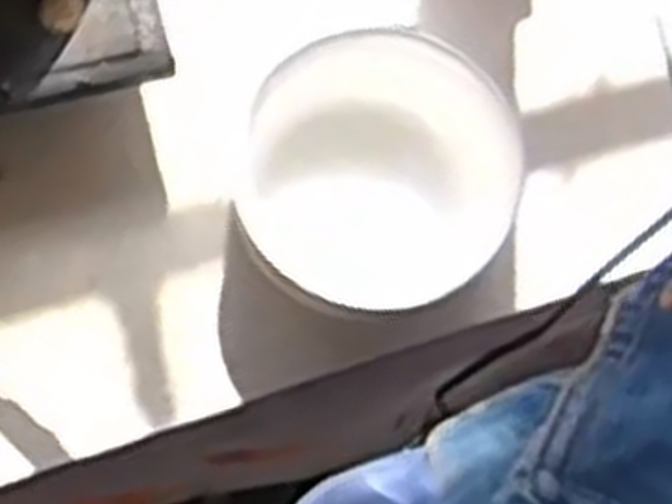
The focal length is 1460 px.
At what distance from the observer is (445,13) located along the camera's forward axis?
730 mm

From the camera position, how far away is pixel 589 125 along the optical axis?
0.733m

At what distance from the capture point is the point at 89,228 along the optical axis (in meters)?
0.687

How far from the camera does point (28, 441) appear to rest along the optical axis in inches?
26.20

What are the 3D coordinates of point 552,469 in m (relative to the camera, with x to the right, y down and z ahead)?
(0.041, 0.041, 0.292)

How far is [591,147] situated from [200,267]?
19.8 centimetres

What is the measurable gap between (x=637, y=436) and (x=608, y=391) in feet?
0.047

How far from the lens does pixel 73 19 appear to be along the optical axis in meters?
0.639

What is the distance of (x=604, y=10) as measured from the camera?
0.748 meters

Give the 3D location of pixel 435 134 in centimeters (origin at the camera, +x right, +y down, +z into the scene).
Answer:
(4.6, -5.5, 69.7)

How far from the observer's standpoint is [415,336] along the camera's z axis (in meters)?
0.697

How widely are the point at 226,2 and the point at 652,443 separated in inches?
18.73

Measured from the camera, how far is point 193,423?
0.679m

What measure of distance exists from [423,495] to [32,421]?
0.810ft

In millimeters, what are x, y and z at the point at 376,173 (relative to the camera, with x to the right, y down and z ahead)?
(18, -37, 699)

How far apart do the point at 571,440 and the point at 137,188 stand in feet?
1.406

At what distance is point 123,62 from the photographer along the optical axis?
64.1cm
